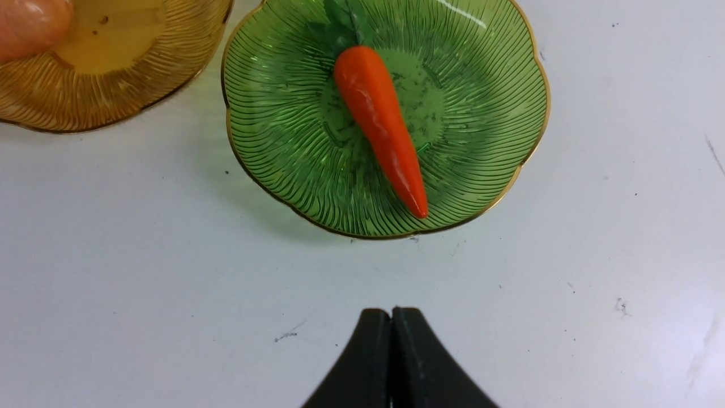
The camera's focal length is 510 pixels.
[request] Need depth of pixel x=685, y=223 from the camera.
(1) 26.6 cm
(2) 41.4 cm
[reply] (2) 41.4 cm
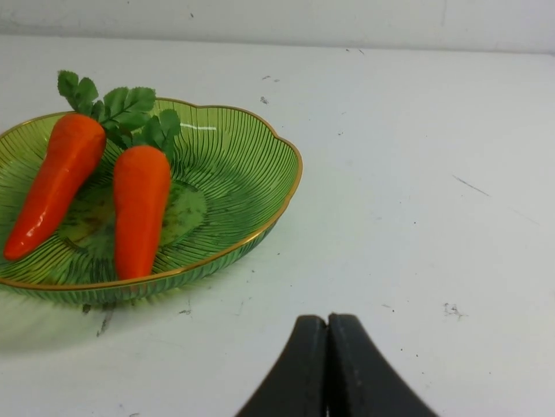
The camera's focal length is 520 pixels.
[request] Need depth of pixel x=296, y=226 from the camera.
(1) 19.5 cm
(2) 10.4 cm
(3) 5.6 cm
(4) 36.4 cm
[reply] (4) 36.4 cm
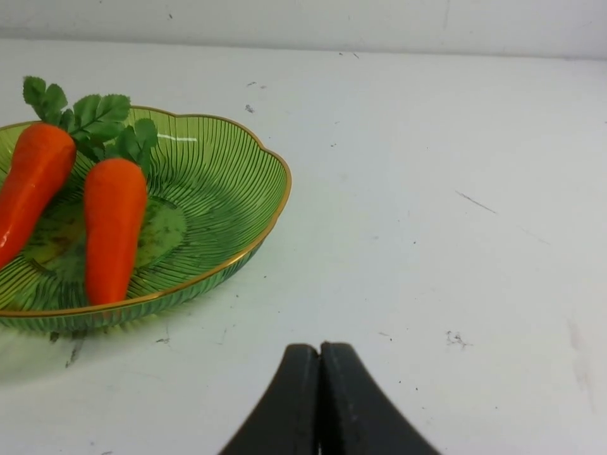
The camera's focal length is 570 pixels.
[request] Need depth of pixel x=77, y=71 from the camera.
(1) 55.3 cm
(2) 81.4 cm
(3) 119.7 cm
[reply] (1) 55.3 cm
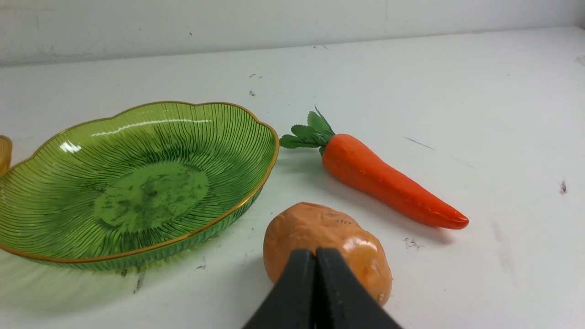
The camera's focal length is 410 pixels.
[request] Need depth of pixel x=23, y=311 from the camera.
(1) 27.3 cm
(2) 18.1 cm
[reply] (1) 27.3 cm
